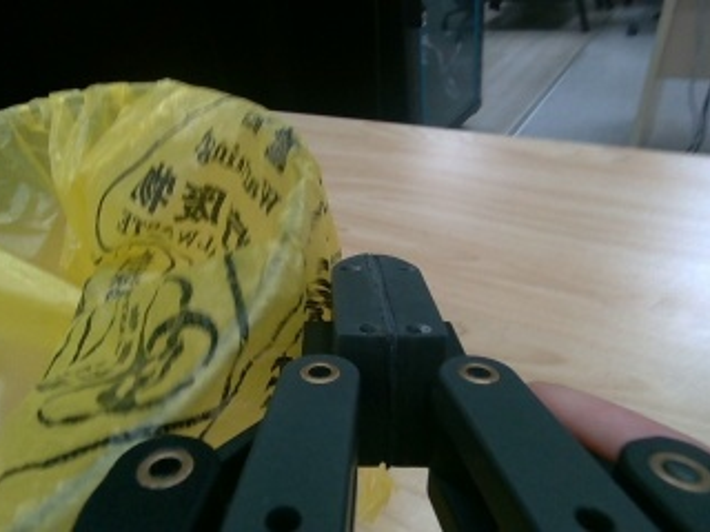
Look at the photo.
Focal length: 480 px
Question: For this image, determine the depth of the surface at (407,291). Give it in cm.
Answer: about 9.9 cm

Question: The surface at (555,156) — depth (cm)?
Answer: about 41.0 cm

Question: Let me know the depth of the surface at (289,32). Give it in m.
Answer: about 1.274 m

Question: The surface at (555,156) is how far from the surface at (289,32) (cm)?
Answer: about 107.2 cm

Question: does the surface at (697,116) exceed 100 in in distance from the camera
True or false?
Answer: false

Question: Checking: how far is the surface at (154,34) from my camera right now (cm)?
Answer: about 99.9 cm

